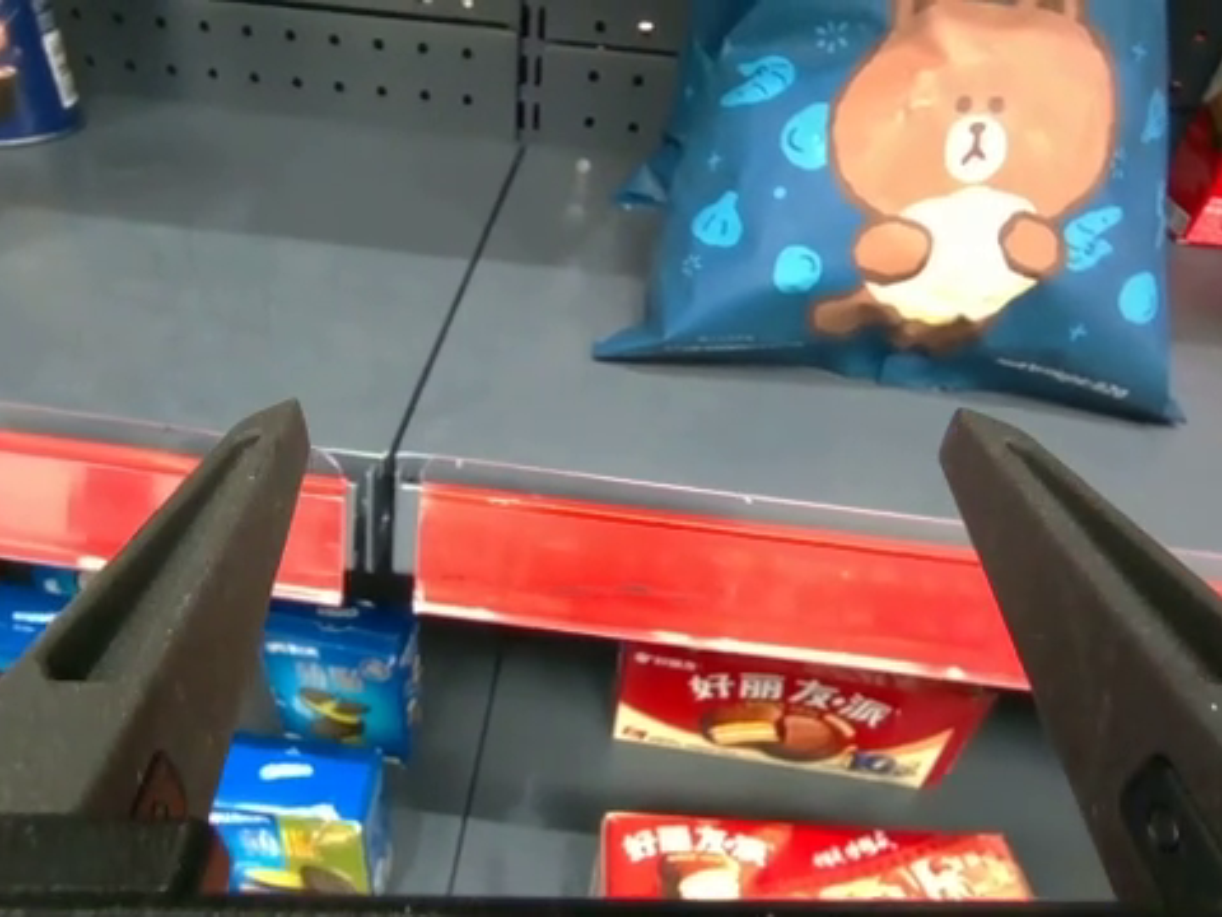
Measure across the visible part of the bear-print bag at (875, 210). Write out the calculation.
Actual span ≈ 16.5 cm
Edges: (665, 210), (1162, 210)
Apparent span = 1162 − 665 = 497 px
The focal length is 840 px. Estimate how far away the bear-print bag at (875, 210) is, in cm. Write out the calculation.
Distance from the camera = focal length × actual span ÷ apparent span = 840 × 16.5 ÷ 497 = 27.9 cm
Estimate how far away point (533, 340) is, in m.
0.32
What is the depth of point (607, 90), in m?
0.48
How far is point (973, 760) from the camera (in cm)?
67.4
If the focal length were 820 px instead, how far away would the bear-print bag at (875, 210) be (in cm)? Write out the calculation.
Distance from the camera = focal length × actual span ÷ apparent span = 820 × 16.5 ÷ 497 = 27.2 cm
